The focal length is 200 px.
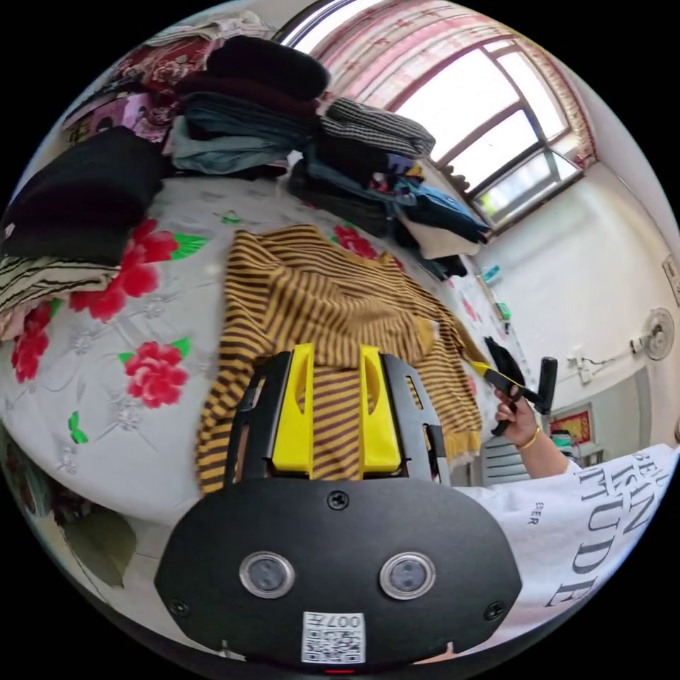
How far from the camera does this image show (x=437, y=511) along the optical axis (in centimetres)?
4.1

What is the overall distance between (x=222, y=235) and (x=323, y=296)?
0.208 metres

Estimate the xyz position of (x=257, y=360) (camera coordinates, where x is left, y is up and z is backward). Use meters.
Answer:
(0.103, -0.017, -0.228)

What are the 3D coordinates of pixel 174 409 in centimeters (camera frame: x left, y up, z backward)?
(17.7, -6.7, -15.9)

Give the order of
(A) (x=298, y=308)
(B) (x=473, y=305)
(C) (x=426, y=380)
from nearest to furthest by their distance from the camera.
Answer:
1. (A) (x=298, y=308)
2. (C) (x=426, y=380)
3. (B) (x=473, y=305)

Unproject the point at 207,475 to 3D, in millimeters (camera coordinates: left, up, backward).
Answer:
(135, -129, -146)

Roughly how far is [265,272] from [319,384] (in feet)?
0.601

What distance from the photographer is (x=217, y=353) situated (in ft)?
0.695

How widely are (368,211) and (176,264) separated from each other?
1.744 ft

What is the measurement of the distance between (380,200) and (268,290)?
1.440ft

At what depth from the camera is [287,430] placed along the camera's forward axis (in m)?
0.072

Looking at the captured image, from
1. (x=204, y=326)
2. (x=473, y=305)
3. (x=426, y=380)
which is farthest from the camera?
(x=473, y=305)

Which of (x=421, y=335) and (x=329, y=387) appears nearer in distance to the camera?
(x=329, y=387)

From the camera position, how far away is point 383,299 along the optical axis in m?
0.436

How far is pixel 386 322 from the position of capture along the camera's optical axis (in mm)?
394

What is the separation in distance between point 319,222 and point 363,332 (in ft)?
1.030

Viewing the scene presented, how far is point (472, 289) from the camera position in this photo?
3.794 ft

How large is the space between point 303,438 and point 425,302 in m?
0.555

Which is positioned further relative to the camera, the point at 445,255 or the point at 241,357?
the point at 445,255

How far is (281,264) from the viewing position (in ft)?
1.014

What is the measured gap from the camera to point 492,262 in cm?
168.6

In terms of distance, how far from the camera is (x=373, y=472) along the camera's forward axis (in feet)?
0.204

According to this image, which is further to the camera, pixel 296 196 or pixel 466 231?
pixel 466 231
